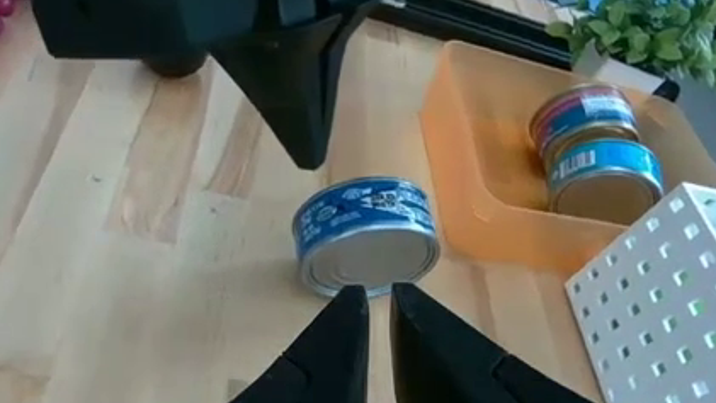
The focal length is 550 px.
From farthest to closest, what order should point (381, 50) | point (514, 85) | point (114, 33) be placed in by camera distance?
point (381, 50)
point (514, 85)
point (114, 33)

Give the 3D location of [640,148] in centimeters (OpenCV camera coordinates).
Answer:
(21.4, -4.0, 42.8)

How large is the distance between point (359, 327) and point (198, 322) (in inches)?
9.75

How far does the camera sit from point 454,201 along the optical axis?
1.323ft

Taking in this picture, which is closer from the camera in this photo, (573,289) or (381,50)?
(573,289)

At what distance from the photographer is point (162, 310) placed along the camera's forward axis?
0.306 meters

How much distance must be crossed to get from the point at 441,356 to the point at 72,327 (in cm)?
26.8

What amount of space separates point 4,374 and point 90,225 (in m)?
0.098

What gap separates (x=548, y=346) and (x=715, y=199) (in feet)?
0.462

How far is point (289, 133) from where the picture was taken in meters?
0.245

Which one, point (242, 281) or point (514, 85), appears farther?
point (514, 85)

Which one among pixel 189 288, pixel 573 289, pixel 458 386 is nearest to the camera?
pixel 458 386

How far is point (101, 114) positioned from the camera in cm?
38.1

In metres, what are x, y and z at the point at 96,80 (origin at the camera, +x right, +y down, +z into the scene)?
(-0.192, -0.089, 0.401)

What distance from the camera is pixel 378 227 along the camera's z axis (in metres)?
0.292

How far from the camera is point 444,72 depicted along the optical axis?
0.457m

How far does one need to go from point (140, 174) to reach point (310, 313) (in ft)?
0.477

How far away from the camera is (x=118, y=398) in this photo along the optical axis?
0.268m

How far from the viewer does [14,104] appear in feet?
1.186

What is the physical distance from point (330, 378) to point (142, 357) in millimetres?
252

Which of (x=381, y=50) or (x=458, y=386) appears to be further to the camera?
(x=381, y=50)

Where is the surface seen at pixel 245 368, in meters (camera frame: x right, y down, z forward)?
(-0.062, 0.092, 0.301)

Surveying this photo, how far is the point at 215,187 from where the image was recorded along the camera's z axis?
37.5cm
